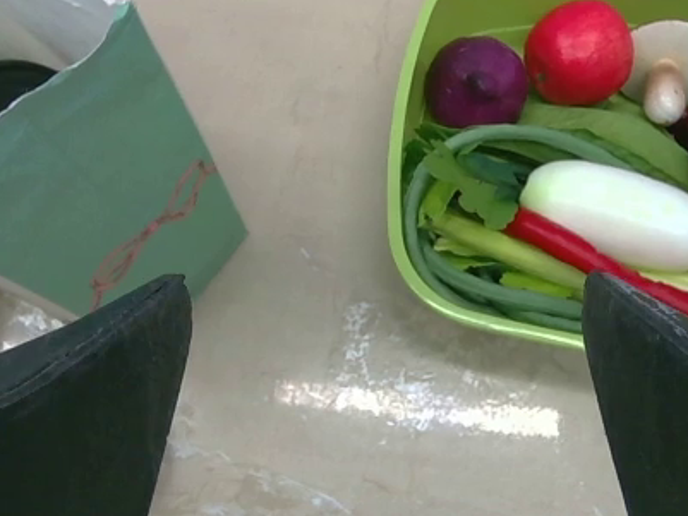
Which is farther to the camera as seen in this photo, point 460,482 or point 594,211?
point 460,482

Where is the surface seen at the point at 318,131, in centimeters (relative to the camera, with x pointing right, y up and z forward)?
(-2.0, 9.9, 52.2)

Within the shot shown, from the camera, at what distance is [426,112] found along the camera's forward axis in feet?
1.619

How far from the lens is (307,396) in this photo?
0.458 m

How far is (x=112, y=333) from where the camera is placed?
111 mm

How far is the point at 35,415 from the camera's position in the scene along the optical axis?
0.292ft

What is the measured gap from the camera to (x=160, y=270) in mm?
396

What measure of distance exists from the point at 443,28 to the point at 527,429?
292mm

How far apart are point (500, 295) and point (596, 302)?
0.280 meters

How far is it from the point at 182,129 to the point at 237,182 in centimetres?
18.4

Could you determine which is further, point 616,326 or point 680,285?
point 680,285

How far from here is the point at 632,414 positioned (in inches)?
4.60

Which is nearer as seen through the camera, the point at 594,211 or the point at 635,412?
the point at 635,412

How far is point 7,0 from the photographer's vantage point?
0.351 metres

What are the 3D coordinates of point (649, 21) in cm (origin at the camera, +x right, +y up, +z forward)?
(23.2, 18.0, 48.5)

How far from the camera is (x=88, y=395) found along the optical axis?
0.339ft

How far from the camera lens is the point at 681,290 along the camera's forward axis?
15.58 inches

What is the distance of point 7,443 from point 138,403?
39 mm

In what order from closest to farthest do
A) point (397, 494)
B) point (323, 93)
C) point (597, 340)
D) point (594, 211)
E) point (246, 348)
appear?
1. point (597, 340)
2. point (594, 211)
3. point (397, 494)
4. point (246, 348)
5. point (323, 93)

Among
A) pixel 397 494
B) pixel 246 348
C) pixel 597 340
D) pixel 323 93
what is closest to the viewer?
pixel 597 340

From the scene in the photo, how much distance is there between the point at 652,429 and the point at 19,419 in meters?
0.092

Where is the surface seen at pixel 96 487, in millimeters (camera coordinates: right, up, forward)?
(-37, -35, 107)

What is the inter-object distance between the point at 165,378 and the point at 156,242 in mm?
246
